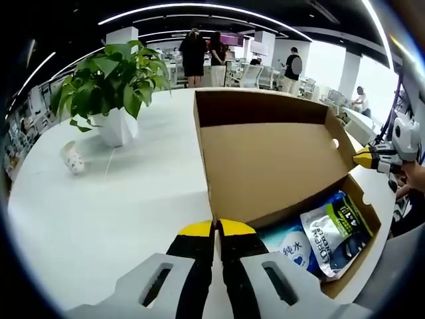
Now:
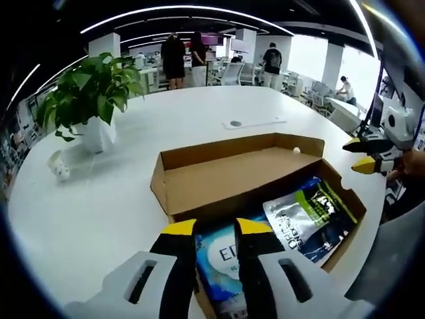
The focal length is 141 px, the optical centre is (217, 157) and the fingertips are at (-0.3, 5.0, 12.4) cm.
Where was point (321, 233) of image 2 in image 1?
[345, 244]
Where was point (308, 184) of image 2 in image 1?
[335, 197]
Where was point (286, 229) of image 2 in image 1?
[319, 240]
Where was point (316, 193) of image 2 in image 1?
[342, 206]
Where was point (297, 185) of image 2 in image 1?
[326, 198]
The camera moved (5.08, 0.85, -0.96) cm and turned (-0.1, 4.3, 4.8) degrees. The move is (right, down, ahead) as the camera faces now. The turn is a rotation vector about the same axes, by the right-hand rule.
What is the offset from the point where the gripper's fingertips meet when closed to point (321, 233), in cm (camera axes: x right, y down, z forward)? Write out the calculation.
Same point in image 1: (345, 244)
Lens distortion: too large to triangulate
Depth ≈ 13.7 cm
Right of the camera ≈ 14.7 cm
Down from the camera ≈ 10.8 cm
Offset = (right, down, depth) − fingertips = (14.7, 10.8, 13.7) − (-0.3, 5.0, 12.4) = (15.0, 5.8, 1.3) cm
If I closed now, would that point be between the fingertips? no
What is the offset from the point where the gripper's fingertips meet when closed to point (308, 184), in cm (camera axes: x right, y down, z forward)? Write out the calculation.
Same point in image 1: (335, 197)
Lens distortion: too large to triangulate
Depth ≈ 21.8 cm
Right of the camera ≈ 16.9 cm
Down from the camera ≈ 4.9 cm
Offset = (right, down, depth) − fingertips = (16.9, 4.9, 21.8) − (-0.3, 5.0, 12.4) = (17.2, -0.1, 9.4) cm
If I closed now, would that point be between the fingertips? no
